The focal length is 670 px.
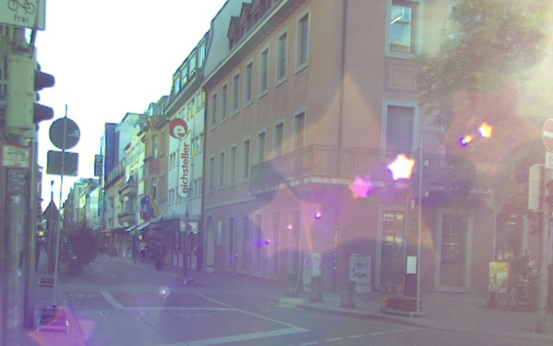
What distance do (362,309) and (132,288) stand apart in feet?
30.9

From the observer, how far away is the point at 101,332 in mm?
11598

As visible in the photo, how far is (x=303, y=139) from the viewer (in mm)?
25676

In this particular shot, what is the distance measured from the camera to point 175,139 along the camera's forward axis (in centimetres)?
4529

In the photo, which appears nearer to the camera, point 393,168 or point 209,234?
point 393,168

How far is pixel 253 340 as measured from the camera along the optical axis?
10953mm

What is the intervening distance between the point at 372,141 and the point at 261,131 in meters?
7.03

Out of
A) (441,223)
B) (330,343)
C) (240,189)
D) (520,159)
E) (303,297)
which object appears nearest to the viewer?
(330,343)

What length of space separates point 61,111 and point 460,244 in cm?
1738

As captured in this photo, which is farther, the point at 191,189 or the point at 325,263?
the point at 191,189

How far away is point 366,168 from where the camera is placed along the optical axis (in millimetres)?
24365

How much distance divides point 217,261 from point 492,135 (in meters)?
23.0

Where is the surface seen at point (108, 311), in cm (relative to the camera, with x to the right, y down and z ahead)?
(-398, 313, 1521)

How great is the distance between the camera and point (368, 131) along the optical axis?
24.5 meters

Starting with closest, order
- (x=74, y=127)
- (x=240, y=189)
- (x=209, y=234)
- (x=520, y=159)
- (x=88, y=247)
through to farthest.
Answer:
(x=74, y=127) < (x=520, y=159) < (x=88, y=247) < (x=240, y=189) < (x=209, y=234)

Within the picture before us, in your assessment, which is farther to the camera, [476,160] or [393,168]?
[393,168]

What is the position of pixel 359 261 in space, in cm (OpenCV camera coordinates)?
(289, 303, 2364)

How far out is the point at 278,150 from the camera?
28229mm

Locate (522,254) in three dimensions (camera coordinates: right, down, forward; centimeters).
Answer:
(881, 289, 2487)

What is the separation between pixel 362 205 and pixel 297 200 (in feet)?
9.03

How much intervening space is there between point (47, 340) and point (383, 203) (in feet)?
53.9

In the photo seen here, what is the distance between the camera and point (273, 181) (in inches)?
1129

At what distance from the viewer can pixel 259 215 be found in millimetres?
30067
